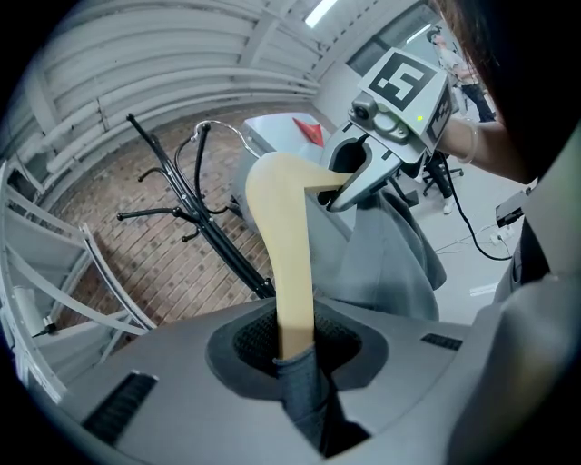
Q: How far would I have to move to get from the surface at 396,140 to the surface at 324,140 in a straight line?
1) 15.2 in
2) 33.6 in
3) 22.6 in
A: 3)
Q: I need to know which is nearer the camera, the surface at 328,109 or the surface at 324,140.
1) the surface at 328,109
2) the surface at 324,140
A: 2)
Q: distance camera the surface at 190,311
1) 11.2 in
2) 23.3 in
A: 2)
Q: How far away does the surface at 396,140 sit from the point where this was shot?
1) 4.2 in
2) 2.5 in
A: 1)
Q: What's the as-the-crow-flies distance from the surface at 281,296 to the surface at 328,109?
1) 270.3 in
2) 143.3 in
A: 2)
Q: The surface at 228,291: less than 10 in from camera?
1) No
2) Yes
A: 1)
